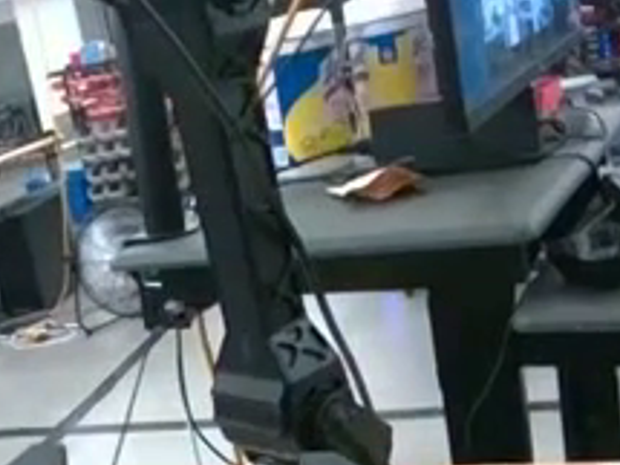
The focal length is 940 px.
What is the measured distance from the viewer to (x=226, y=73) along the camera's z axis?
1.649ft

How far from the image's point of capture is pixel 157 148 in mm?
928

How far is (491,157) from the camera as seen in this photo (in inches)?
42.84

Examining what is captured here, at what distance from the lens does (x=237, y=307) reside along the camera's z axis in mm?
534

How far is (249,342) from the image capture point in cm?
53.8
